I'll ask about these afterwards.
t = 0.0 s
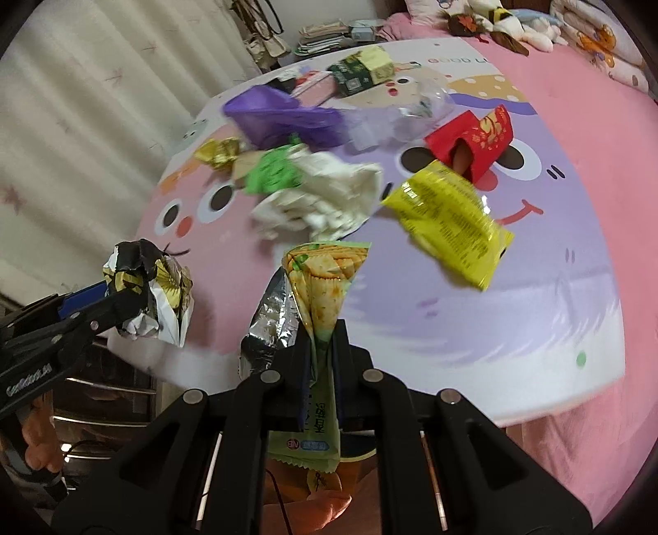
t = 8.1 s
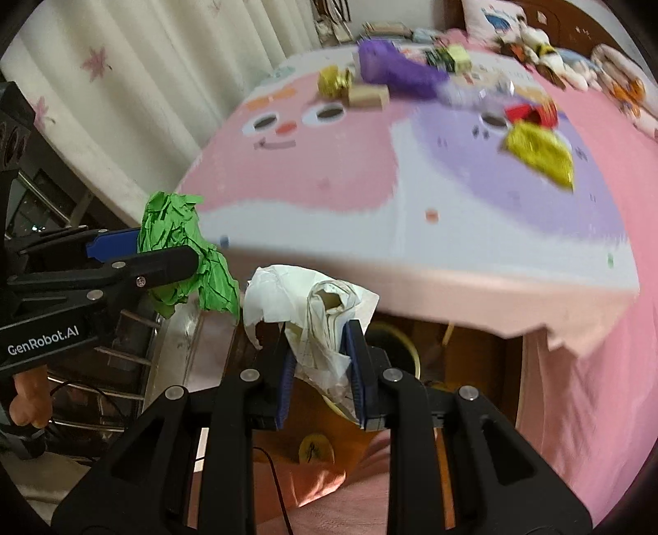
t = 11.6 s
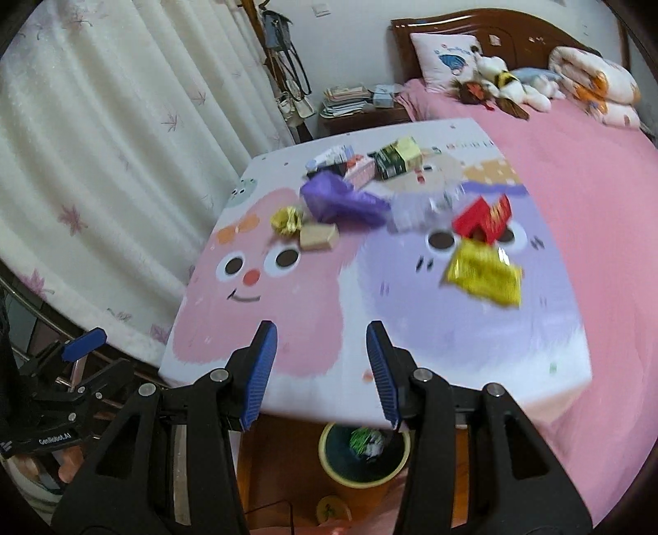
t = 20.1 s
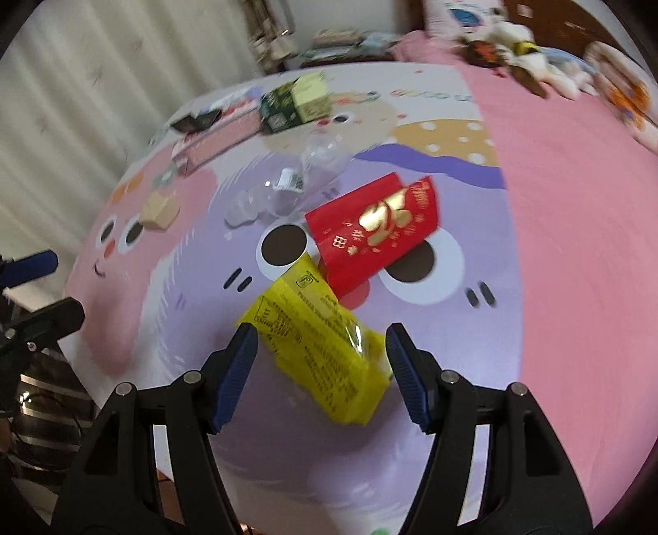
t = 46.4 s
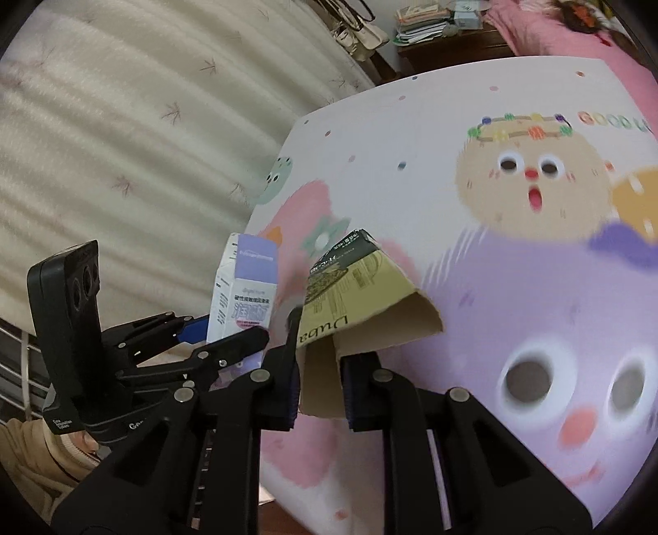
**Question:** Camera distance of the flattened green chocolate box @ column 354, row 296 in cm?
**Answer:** About 8.7 cm.

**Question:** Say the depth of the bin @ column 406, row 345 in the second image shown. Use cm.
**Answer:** Its depth is about 54.9 cm.

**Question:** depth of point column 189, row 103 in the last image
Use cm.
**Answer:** The camera is 40.3 cm from point column 189, row 103 in the last image.

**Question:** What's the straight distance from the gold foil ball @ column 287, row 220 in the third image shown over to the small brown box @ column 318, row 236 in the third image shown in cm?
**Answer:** approx 6.4 cm

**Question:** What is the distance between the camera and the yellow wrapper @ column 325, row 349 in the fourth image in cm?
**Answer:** Roughly 13.1 cm.

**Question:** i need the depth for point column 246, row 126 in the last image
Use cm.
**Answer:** 49.9 cm, roughly.

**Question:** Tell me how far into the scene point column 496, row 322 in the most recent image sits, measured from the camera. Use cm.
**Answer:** Estimated at 15.0 cm.

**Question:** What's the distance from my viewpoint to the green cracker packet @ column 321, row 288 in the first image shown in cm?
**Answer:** About 10.5 cm.

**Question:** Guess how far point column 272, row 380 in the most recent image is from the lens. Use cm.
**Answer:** Close to 7.2 cm.

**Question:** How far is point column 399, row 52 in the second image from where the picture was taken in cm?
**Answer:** It's 27.0 cm away.

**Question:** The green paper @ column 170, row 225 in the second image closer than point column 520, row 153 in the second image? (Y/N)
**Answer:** Y

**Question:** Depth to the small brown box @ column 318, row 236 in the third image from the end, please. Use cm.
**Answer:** It's roughly 38.9 cm from the lens.

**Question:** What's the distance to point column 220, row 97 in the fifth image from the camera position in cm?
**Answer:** The camera is 44.9 cm from point column 220, row 97 in the fifth image.

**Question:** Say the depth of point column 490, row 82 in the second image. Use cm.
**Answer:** Point column 490, row 82 in the second image sits about 30.6 cm away.

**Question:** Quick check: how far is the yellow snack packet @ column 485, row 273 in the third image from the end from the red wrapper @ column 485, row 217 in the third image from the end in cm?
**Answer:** 7.5 cm

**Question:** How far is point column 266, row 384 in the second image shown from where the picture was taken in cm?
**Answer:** I'd say 7.3 cm.

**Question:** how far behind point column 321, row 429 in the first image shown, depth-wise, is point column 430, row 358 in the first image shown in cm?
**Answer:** Estimated 5.8 cm.

